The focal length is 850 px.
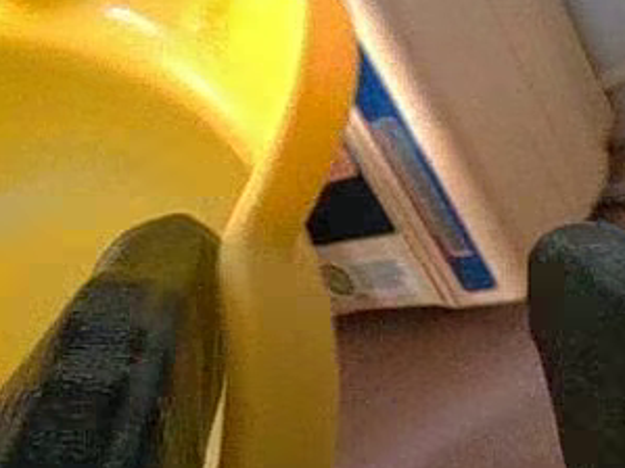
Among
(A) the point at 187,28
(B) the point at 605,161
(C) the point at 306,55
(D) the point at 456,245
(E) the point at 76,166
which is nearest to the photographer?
(C) the point at 306,55

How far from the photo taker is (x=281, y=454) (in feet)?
0.28

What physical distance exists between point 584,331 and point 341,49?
0.134 feet

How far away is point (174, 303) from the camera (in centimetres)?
8.2

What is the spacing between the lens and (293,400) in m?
0.09

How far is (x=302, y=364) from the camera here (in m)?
0.09

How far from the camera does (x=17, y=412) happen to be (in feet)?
0.21

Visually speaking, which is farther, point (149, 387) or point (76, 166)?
point (76, 166)

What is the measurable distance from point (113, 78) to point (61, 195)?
0.095ft

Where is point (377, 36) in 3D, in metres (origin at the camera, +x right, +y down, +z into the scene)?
(0.024, -0.074, 0.311)

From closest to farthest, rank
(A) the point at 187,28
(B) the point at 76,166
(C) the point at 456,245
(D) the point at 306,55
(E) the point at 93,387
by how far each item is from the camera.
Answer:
(E) the point at 93,387 < (D) the point at 306,55 < (A) the point at 187,28 < (B) the point at 76,166 < (C) the point at 456,245

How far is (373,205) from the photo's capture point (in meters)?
0.36

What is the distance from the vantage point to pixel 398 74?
317 millimetres

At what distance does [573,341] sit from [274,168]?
37 millimetres

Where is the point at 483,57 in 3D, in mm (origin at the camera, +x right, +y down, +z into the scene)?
(70, -73, 342)

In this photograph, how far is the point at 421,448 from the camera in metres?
0.34

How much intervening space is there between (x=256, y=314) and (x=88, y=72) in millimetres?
56

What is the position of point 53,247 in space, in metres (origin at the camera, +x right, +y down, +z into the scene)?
(-0.045, 0.002, 0.146)

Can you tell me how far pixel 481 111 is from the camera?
338 millimetres

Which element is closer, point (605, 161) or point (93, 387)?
point (93, 387)
